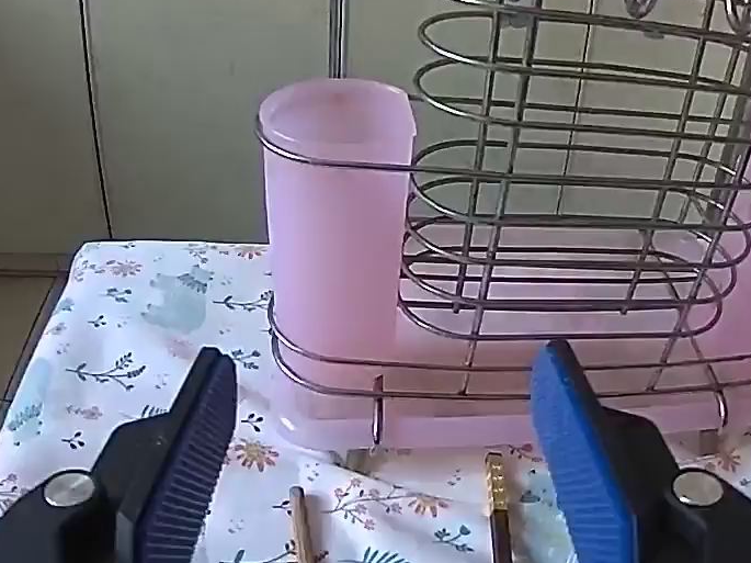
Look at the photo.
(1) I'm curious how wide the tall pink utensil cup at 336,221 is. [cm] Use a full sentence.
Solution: Edge to edge, the tall pink utensil cup at 336,221 spans 5 centimetres.
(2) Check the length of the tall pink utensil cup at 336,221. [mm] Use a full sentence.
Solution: End to end, the tall pink utensil cup at 336,221 spans about 136 millimetres.
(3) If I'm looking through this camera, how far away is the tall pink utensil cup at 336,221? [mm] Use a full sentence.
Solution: In camera coordinates, the tall pink utensil cup at 336,221 has a depth of 255 millimetres.
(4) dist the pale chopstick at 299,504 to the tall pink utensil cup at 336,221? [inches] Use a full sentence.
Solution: distance from the pale chopstick at 299,504 to the tall pink utensil cup at 336,221 is roughly 5 inches
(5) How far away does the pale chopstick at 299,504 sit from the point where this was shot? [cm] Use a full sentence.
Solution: The pale chopstick at 299,504 appears at a camera distance of 28 centimetres.
